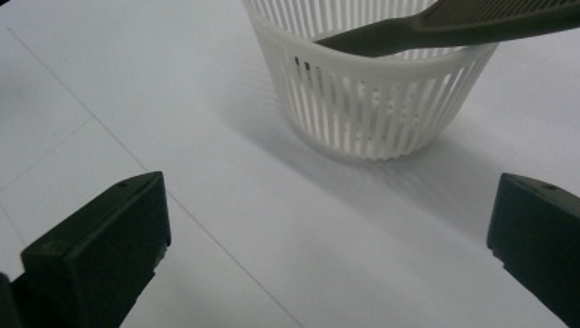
the comb at x=458, y=23 vs the basket at x=369, y=106 closest: comb
the spot at x=152, y=76 depth (millimeters): 288
the spot at x=185, y=35/the spot at x=82, y=190 closer to camera: spot at x=82, y=190
the spot at x=60, y=158 camera distance (millimeters): 259
depth at the spot at x=398, y=93 (millimeters): 143
the spot at x=79, y=222 range from camera (millimeters): 65
straight-line distance the comb at x=458, y=23 to the basket at x=369, y=106 (millimeters): 50
